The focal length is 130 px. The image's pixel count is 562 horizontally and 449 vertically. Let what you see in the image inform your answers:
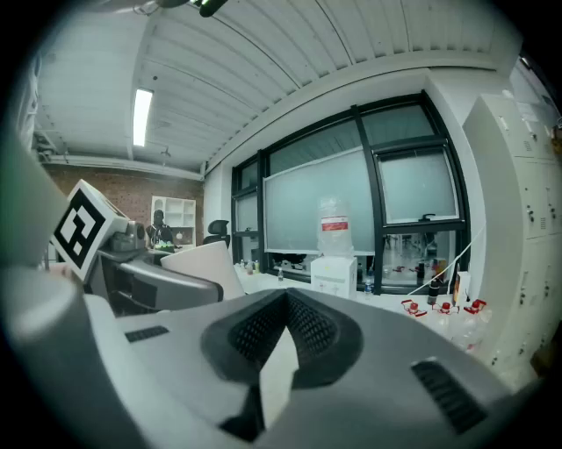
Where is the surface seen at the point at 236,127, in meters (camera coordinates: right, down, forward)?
(-0.810, -1.652, 1.926)

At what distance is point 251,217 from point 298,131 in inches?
64.34

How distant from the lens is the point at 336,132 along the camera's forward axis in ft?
4.931

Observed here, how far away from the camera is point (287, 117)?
4.996ft

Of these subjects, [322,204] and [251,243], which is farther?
[251,243]

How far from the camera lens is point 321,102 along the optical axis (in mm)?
1236

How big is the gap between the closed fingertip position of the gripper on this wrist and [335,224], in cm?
87.7

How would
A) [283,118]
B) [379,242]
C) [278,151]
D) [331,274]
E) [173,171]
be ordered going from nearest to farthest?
[331,274] → [379,242] → [283,118] → [278,151] → [173,171]

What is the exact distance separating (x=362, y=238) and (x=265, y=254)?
57.06 inches

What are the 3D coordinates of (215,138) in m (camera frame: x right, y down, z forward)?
(-1.292, -1.604, 2.110)

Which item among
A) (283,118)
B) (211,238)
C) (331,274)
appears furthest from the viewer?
(283,118)

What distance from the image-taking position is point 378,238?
1114 mm

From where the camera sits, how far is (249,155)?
2399 millimetres

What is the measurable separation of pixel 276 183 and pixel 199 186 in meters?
2.428

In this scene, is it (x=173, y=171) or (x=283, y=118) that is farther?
(x=173, y=171)

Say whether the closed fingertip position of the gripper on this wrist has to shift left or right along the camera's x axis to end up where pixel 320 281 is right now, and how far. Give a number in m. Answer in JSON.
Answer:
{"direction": "right", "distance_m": 0.277}

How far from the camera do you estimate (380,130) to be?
3.803ft

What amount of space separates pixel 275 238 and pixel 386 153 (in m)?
1.807

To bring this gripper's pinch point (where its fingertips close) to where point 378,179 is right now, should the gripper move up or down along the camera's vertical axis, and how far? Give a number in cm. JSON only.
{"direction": "up", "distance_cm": 49.5}

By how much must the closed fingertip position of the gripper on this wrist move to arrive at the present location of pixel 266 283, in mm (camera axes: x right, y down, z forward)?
(-222, 753, 1565)

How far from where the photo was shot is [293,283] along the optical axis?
163.1 cm

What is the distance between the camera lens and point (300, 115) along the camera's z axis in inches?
57.91

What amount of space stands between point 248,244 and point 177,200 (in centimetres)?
200.5

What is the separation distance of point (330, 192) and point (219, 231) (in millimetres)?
1377

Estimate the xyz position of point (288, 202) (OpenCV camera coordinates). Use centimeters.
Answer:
(6.8, -30.6, 189.1)

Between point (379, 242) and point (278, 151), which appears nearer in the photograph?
point (379, 242)

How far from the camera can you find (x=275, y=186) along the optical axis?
6.752ft
